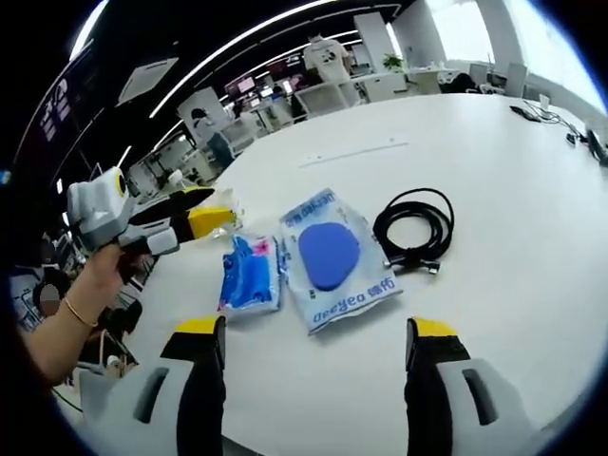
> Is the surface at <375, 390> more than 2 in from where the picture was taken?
yep
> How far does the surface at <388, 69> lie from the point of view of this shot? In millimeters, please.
That's 2343 mm.
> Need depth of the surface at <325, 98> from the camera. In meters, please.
Roughly 1.622 m from the viewpoint.
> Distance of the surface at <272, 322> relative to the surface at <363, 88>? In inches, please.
~124.4 in
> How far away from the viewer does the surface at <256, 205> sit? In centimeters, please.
I'd estimate 45.6 cm.
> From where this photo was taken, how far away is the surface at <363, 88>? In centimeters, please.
The camera is 233.9 cm from the surface at <363, 88>.
